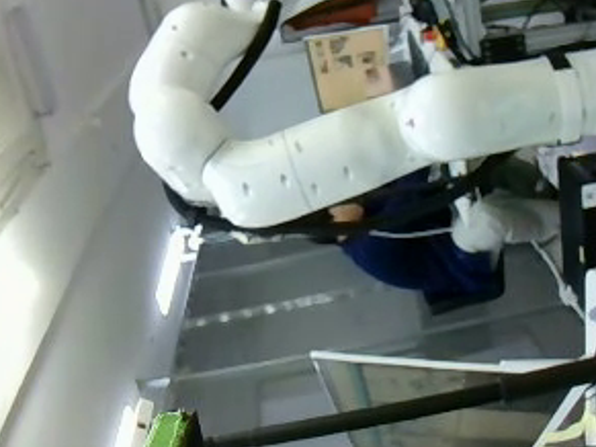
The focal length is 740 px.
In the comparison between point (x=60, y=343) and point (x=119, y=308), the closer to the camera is point (x=60, y=343).
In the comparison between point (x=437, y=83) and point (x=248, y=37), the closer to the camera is point (x=437, y=83).
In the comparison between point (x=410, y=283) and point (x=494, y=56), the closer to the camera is point (x=494, y=56).
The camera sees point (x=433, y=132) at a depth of 86 cm.
